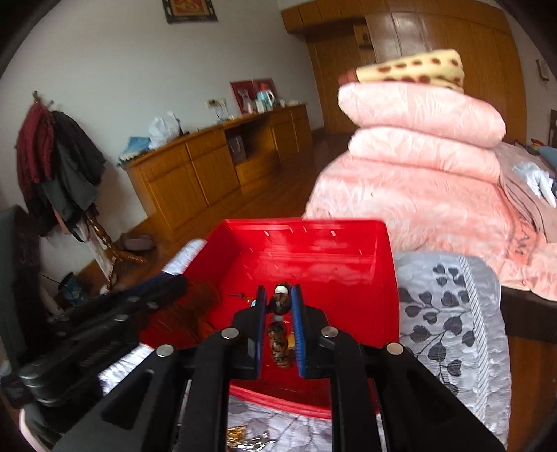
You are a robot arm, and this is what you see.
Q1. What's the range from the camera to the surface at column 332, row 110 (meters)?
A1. 3.37 m

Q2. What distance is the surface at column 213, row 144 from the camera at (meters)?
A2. 1.58 m

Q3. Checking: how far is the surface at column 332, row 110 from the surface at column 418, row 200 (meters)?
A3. 3.68 m

